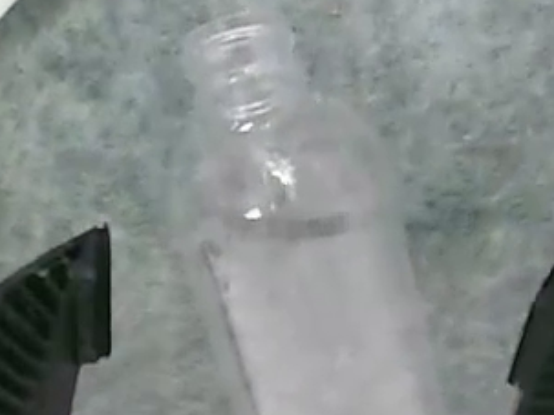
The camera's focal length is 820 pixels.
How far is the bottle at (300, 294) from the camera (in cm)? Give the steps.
Actual span ≈ 4.7 cm
Endpoints: (207, 320), (410, 265)
Span in pixels = √((410 − 207)² + (320 − 265)²) = 210 px
Distance = focal length × actual span ÷ span in pixels = 820 × 4.7 ÷ 210 = 18.4 cm
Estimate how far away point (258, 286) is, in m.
0.18
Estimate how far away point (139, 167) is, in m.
0.17
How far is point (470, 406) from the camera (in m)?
0.20
